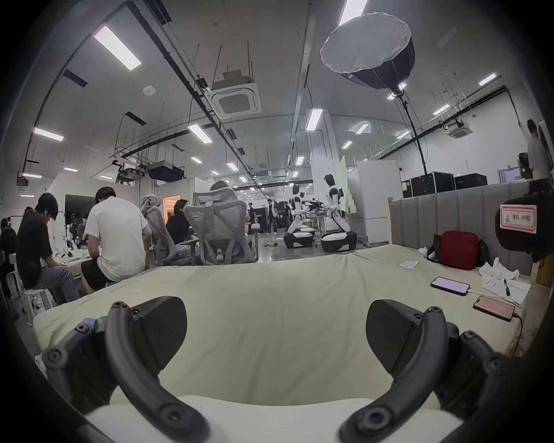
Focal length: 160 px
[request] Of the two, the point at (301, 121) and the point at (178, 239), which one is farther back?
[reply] The point at (301, 121).
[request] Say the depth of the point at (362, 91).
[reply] 4.07 meters.
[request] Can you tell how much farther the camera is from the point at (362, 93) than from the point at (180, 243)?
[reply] 2.62 meters.
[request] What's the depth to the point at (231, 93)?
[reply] 2.43 meters.
